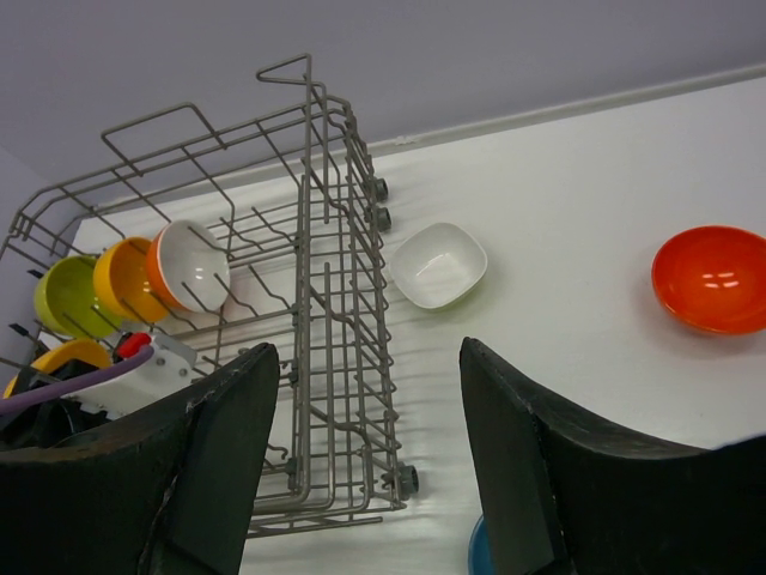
To grasp the white bowl, the gripper must open about 103 mm.
